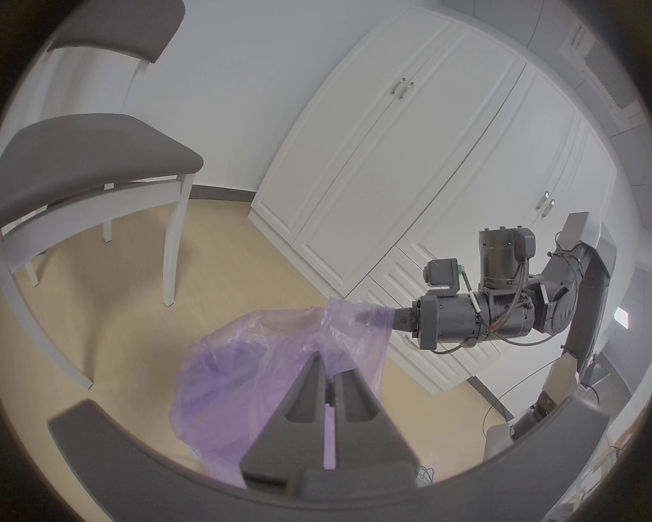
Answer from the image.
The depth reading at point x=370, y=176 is 27.7 inches.
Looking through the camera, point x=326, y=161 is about 30.3 inches away.
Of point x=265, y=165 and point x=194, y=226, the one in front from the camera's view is point x=194, y=226.
